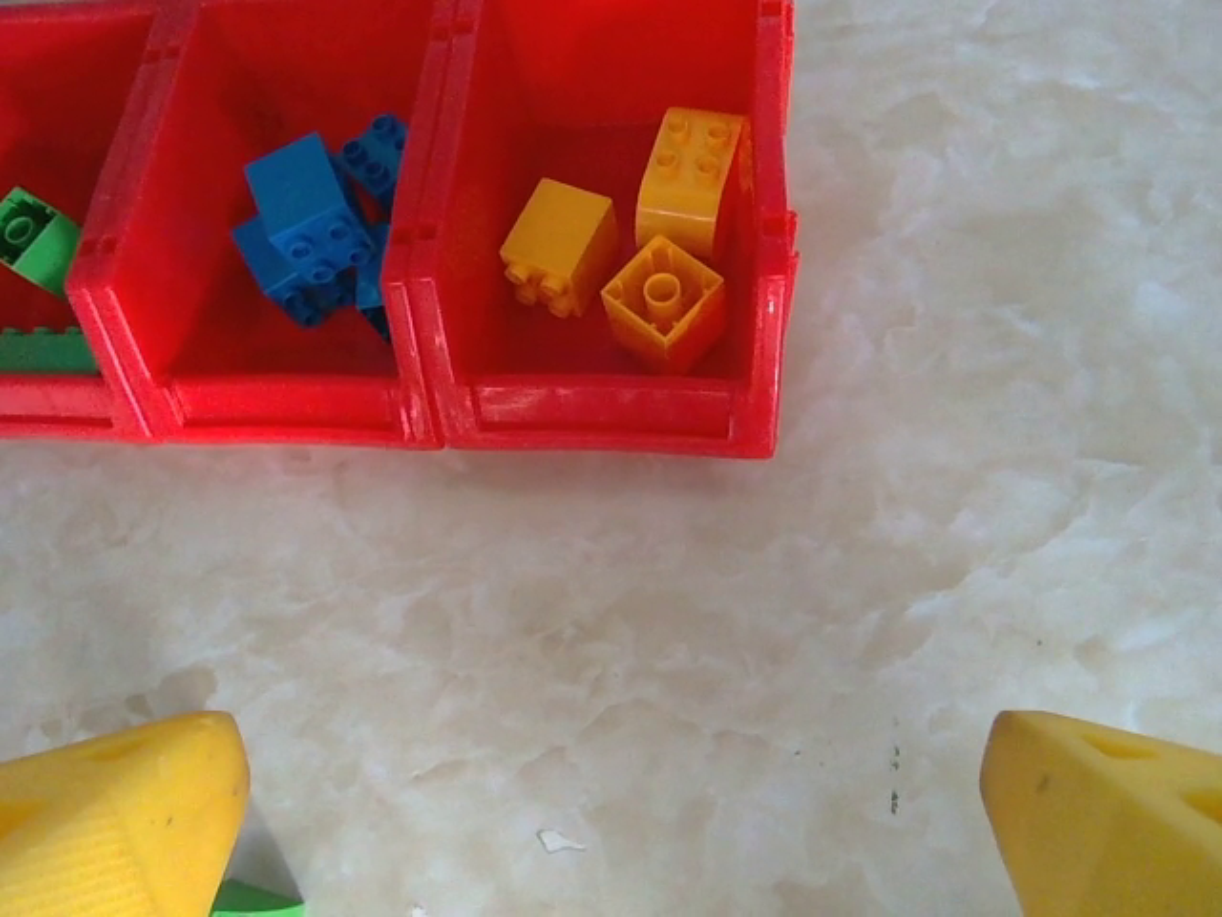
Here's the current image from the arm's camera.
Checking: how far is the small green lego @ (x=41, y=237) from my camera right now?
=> Somewhere near 31.8 cm.
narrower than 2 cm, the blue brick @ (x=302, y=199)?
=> No.
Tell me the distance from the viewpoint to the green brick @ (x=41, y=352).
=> It's about 31.5 cm away.
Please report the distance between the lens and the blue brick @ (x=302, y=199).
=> Somewhere near 27.7 cm.
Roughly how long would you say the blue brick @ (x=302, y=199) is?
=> Approximately 4.9 cm.
